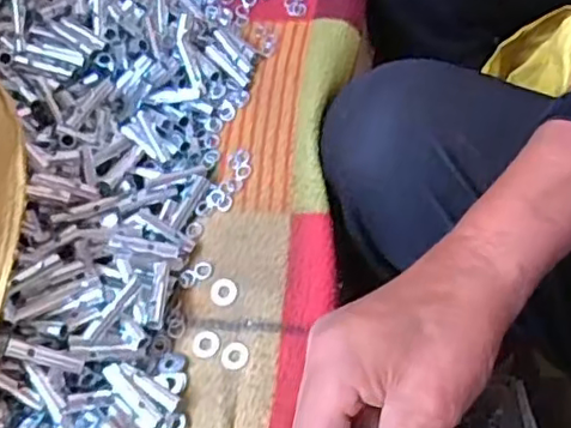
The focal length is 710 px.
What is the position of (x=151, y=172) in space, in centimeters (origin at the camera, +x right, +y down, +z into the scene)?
(-9.6, -3.0, 51.7)

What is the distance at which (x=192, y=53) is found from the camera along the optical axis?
0.538 meters

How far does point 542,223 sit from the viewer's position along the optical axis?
1.077 ft

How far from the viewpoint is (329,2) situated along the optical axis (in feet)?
1.876

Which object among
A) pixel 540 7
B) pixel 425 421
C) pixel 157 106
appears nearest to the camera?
pixel 425 421

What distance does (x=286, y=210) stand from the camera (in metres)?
0.487

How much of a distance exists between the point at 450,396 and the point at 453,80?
9.21 inches

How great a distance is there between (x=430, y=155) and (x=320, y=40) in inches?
6.21

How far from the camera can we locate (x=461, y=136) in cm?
44.6

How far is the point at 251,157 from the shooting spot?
0.512 metres

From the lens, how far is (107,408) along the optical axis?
0.426 metres

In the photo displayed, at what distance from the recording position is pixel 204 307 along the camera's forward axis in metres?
0.467

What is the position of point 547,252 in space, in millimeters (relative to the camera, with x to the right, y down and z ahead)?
(124, 18, 328)

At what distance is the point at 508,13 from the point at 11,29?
410 mm

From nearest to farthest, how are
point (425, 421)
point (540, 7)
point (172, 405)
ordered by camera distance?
point (425, 421), point (172, 405), point (540, 7)

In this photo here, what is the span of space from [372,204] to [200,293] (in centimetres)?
12.7

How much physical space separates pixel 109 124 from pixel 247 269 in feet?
0.500

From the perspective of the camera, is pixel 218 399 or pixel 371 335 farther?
pixel 218 399

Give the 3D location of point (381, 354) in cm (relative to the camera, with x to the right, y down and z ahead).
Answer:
(4.3, 6.3, 31.6)

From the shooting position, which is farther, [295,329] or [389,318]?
[295,329]

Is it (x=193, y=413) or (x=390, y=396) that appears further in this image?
(x=193, y=413)

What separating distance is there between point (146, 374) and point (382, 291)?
18.1 centimetres

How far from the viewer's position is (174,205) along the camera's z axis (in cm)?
49.8
